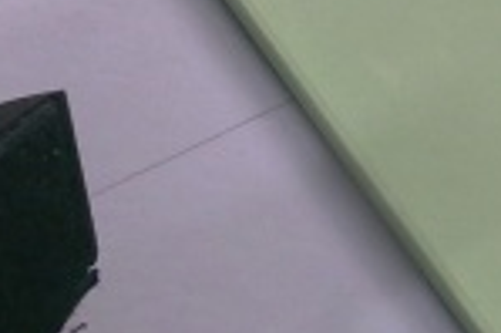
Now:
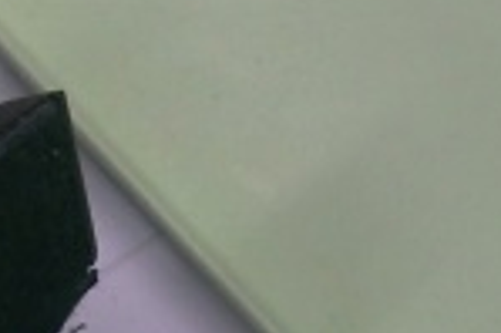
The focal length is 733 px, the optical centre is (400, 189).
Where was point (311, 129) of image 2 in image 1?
[438, 28]
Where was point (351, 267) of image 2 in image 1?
[463, 160]
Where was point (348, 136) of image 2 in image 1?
[472, 40]
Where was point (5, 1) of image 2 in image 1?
out of view
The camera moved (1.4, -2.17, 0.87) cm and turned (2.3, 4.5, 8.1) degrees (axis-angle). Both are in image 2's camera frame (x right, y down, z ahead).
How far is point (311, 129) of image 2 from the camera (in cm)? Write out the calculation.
Same point in image 1: (438, 28)
Lens distortion: small
With the camera's turn undone = (438, 28) rotated by (-2.3, -4.5, -8.1) degrees = (360, 59)
Parallax in y = 59 - 129 = -70 px
Pixels from centre = 59 - 189 = -130 px
Depth = (focal length * move down - pixels from centre * move ahead) / parallax = (733 * (-2.17) - (-130) * 0.87) / (-70) = (-1590.61 - (-113.1)) / (-70) = -1477.51 / (-70) = 21.1 cm
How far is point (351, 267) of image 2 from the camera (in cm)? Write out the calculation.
Same point in image 1: (463, 160)
Lens distortion: small
With the camera's turn undone = (463, 160) rotated by (-2.3, -4.5, -8.1) degrees = (403, 185)
Parallax in y = 185 - 267 = -82 px
Pixels from centre = 185 - 189 = -4 px
Depth = (focal length * move down - pixels from centre * move ahead) / parallax = (733 * (-2.17) - (-4) * 0.87) / (-82) = (-1590.61 - (-3.48)) / (-82) = -1587.13 / (-82) = 19.4 cm
